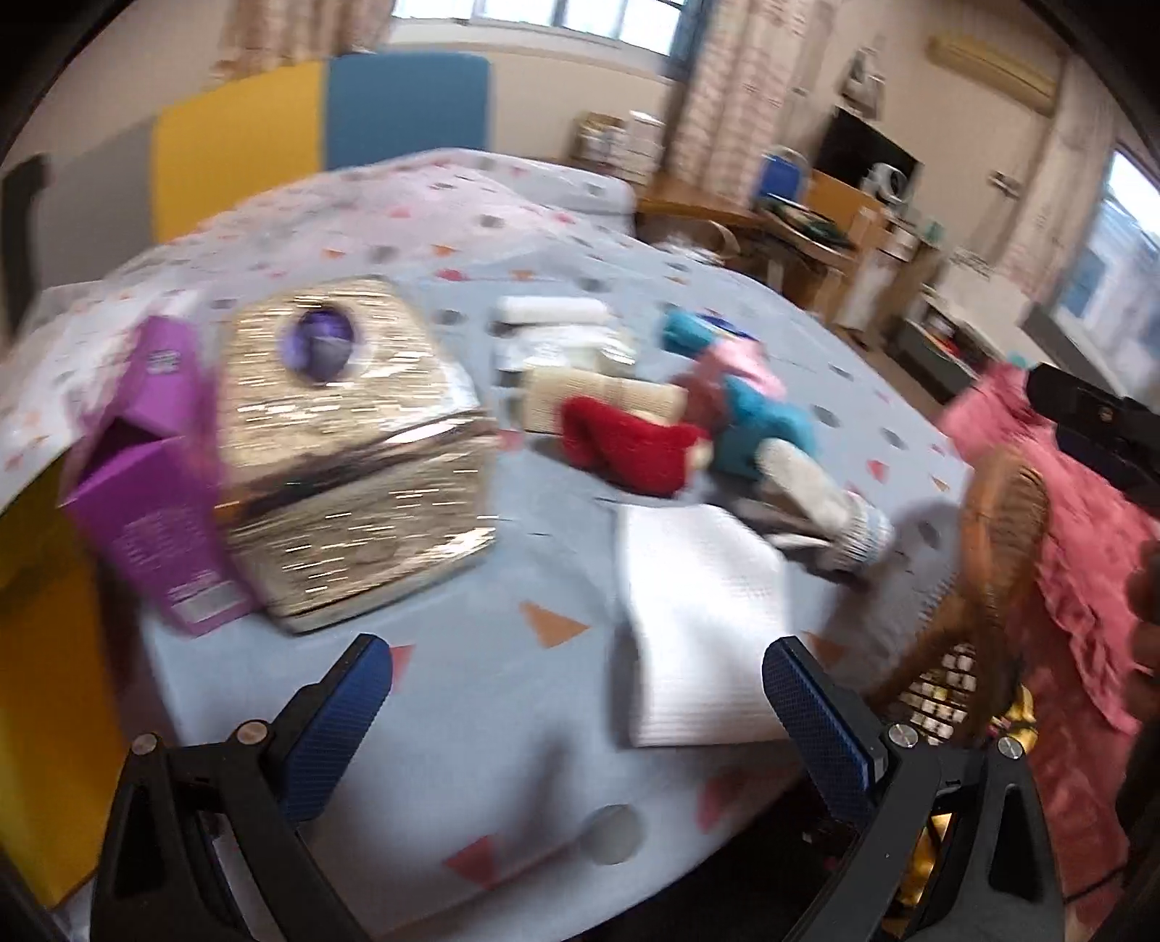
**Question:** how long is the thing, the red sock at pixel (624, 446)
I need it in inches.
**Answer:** ~3.5 inches.

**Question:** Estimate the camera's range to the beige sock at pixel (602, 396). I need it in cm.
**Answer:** ~29.4 centimeters.

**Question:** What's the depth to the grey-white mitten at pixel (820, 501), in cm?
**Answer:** ~24.6 centimeters.

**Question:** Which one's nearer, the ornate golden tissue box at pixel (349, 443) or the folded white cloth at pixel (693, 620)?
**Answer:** The ornate golden tissue box.

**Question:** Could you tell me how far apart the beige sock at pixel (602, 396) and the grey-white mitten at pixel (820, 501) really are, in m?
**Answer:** ~0.158 meters.

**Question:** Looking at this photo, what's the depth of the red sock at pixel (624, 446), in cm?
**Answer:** ~27.1 centimeters.

